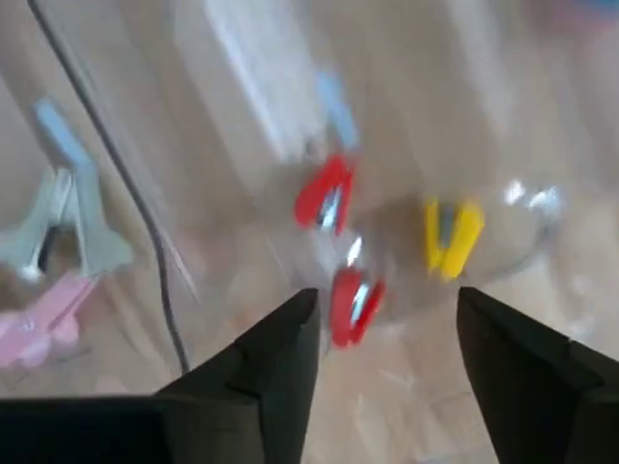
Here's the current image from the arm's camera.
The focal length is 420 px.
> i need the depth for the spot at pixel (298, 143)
8.2 inches.
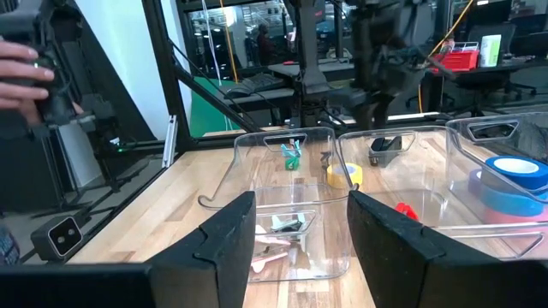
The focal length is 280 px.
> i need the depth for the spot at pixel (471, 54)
94.1 inches.
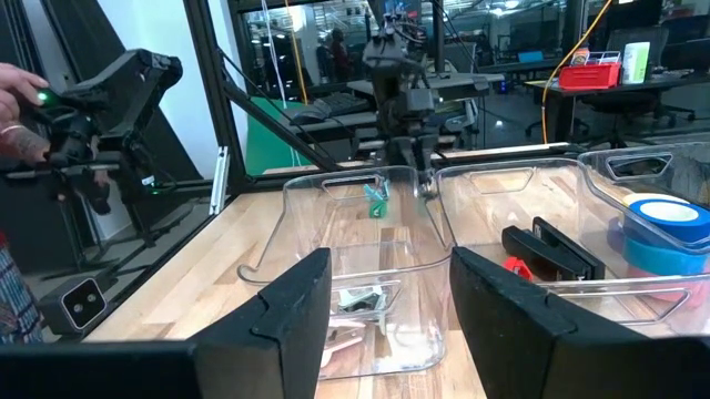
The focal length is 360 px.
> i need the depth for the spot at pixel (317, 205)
23.1 inches.
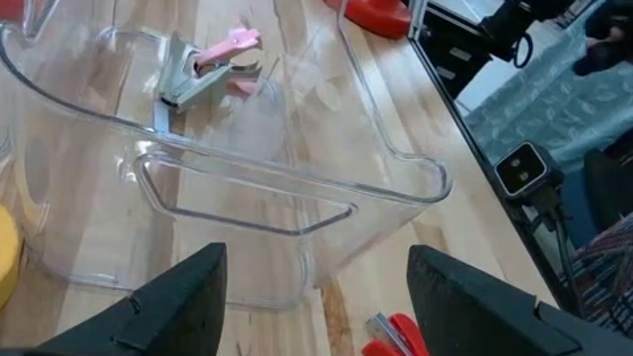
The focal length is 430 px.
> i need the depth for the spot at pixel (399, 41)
29.1 inches.
